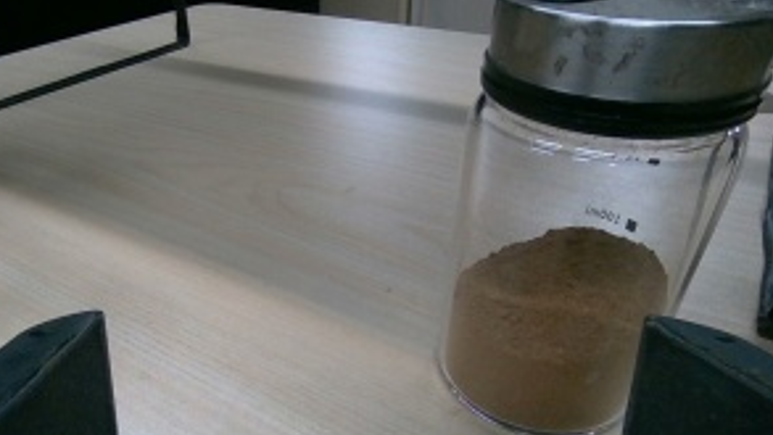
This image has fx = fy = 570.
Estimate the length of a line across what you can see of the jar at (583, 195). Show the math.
True size ≈ 5.4 cm
Edges: (465, 170), (715, 223)
Size in the image = √((715 - 465)² + (223 - 170)²) = 256 px
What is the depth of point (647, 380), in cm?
8.9
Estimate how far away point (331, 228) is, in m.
0.26
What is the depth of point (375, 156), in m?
0.31
